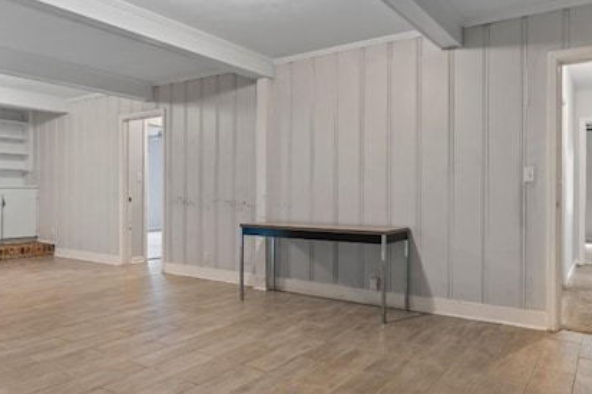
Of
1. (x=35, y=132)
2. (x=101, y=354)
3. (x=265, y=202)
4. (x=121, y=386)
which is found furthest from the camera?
(x=35, y=132)

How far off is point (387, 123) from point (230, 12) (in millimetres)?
1608

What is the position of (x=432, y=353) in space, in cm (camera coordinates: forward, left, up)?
(293, -87, -99)

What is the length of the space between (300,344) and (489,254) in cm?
163

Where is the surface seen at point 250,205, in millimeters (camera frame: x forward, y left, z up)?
(5116, 487, -90)

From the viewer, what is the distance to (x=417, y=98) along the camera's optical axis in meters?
3.90

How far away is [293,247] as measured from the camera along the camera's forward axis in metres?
4.73

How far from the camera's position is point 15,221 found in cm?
787

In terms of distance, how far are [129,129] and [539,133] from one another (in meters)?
5.31

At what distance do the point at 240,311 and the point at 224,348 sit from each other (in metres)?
0.92

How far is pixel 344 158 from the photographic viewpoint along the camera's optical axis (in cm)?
437

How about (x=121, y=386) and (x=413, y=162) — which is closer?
(x=121, y=386)

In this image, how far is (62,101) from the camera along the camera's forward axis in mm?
7287

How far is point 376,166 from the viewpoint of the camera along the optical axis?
164 inches

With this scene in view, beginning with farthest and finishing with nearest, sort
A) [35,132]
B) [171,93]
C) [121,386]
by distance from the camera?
[35,132]
[171,93]
[121,386]

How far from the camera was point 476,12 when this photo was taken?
11.2 ft

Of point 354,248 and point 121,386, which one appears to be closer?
point 121,386

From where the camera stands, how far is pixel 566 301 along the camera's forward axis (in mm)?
4261

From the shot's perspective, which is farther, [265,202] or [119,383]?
[265,202]

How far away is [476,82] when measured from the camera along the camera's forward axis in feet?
11.8

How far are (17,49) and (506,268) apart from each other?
4.85 meters

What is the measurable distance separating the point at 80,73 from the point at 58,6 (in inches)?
96.7

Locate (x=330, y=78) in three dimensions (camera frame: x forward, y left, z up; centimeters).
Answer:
(448, -34, 116)
